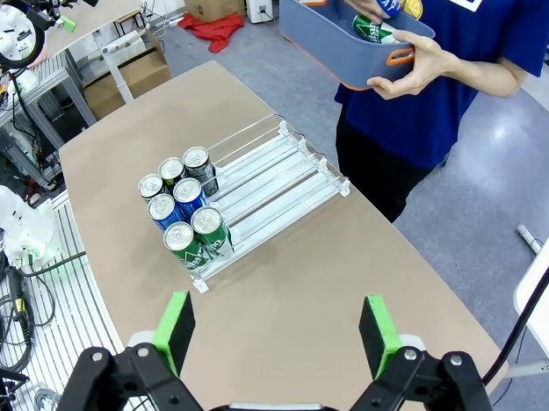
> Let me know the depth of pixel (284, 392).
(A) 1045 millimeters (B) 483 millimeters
B
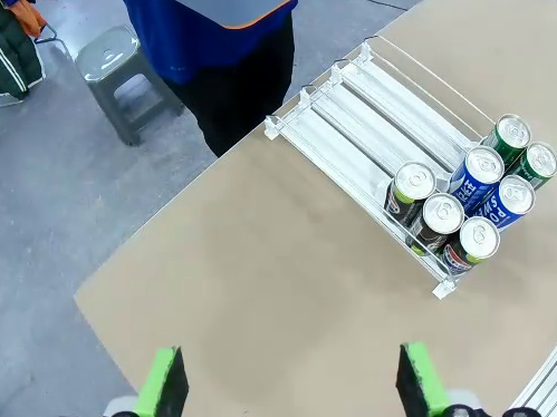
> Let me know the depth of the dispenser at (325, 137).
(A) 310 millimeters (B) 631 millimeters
B
